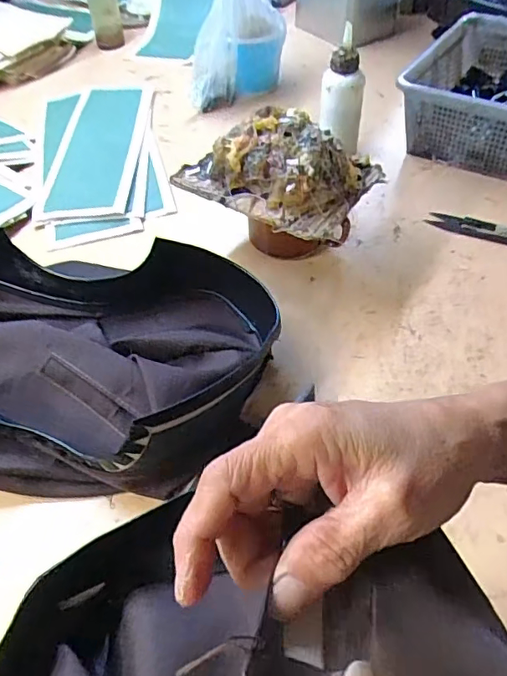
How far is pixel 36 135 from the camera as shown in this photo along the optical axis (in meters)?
0.700

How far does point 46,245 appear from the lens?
0.560 metres

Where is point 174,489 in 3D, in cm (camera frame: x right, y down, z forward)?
(-5.5, 10.5, 36.0)

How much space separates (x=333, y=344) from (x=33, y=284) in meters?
0.275

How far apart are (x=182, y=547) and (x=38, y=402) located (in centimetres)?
26.5

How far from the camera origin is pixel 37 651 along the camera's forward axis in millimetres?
302

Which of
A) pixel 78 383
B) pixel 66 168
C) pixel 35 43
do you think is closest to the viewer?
pixel 78 383

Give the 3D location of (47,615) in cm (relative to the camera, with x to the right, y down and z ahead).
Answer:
(-12.6, 17.0, 31.4)

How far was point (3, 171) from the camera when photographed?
24.23 inches

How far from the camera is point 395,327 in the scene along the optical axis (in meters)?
0.458

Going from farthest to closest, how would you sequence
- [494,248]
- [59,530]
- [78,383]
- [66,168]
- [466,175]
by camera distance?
1. [66,168]
2. [466,175]
3. [494,248]
4. [78,383]
5. [59,530]

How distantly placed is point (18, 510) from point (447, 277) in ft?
1.348

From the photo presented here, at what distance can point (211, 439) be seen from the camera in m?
0.373

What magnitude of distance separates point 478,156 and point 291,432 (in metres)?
0.525

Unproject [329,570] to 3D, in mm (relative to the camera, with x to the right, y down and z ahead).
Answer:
(24, 73, 166)

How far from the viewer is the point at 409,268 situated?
50.8 centimetres

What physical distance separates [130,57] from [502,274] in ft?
2.273

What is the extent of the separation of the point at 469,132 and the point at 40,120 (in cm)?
56.4

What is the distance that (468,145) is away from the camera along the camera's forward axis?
1.902 ft

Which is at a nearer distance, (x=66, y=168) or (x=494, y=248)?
(x=494, y=248)

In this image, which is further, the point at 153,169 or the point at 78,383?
the point at 153,169

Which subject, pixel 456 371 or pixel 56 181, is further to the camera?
pixel 56 181

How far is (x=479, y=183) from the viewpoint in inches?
23.51
